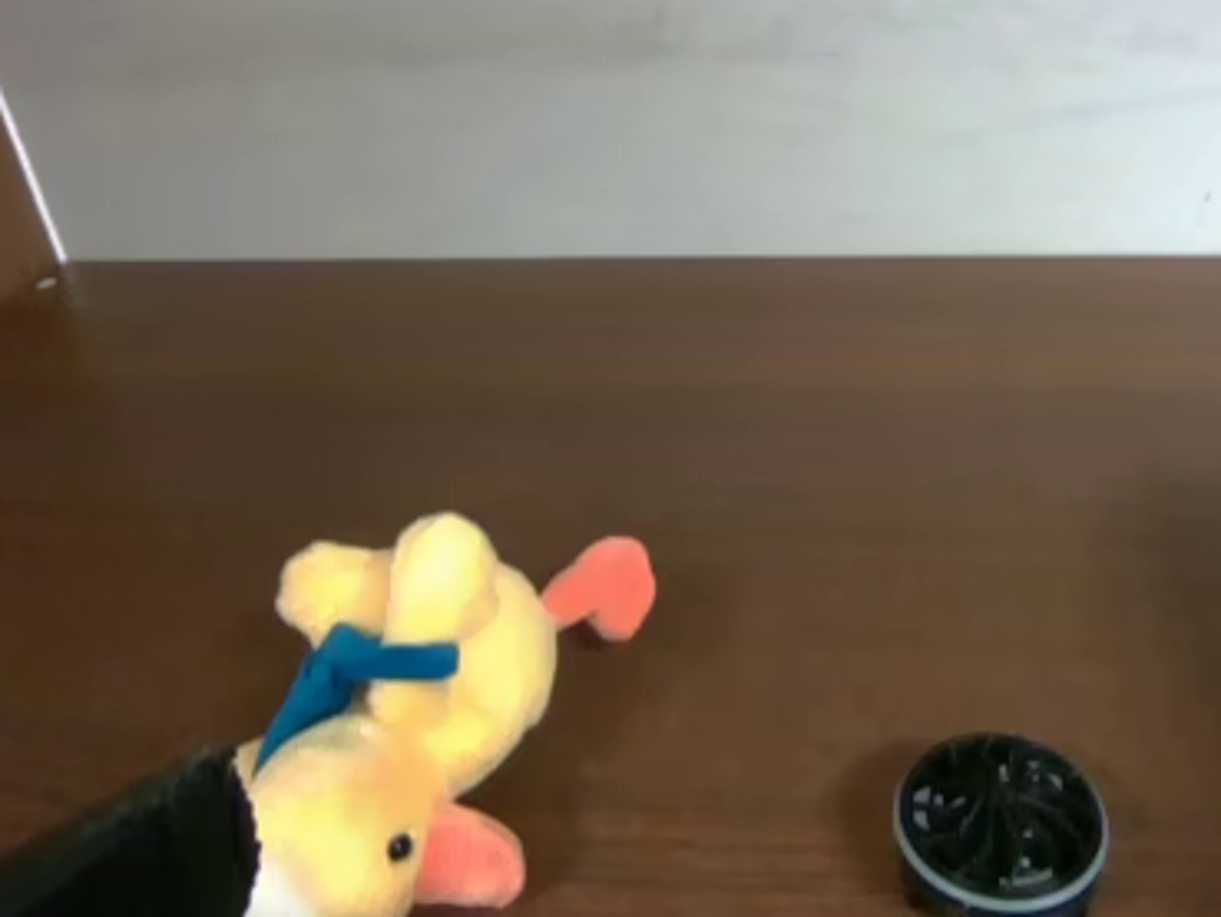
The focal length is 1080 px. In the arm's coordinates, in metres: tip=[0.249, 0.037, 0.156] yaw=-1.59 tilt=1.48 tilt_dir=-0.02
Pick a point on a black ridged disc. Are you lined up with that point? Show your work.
Black ridged disc: at (1004, 832)
Where the gripper would land, going straight down: below the picture
Gap right in the picture: about 0.052 m
Gap up in the picture: about 0.109 m
Picture right, in the arm's axes = (cos(yaw), sin(yaw)) = (cos(-1.59), sin(-1.59)) = (-0.019, -1.000)
Picture up, in the arm's axes = (-sin(yaw), cos(yaw)) = (1.000, -0.019)
Move = gap right * picture right + gap up * picture up = 0.052 * (-0.019, -1.000) + 0.109 * (1.000, -0.019) = (0.108, -0.054) m
Target = tip + move = (0.249, 0.037) + (0.108, -0.054) = (0.357, -0.017) m
Length of the move = sqrt(0.108^2 + (-0.054)^2) = 0.121 m
Lined up (within 0.02 m)? 0.121 >= 0.02, so no
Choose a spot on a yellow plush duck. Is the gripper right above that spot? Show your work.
Yellow plush duck: at (395, 726)
Where the gripper would land, going straight down: below the picture
Gap right in the picture: about -0.097 m
Gap up in the picture: about 0.126 m
Picture right, in the arm's axes = (cos(yaw), sin(yaw)) = (cos(-1.59), sin(-1.59)) = (-0.019, -1.000)
Picture up, in the arm's axes = (-sin(yaw), cos(yaw)) = (1.000, -0.019)
Move = gap right * picture right + gap up * picture up = -0.097 * (-0.019, -1.000) + 0.126 * (1.000, -0.019) = (0.128, 0.095) m
Target = tip + move = (0.249, 0.037) + (0.128, 0.095) = (0.377, 0.132) m
Length of the move = sqrt(0.128^2 + 0.095^2) = 0.159 m
Lined up (within 0.02 m)? 0.159 >= 0.02, so no
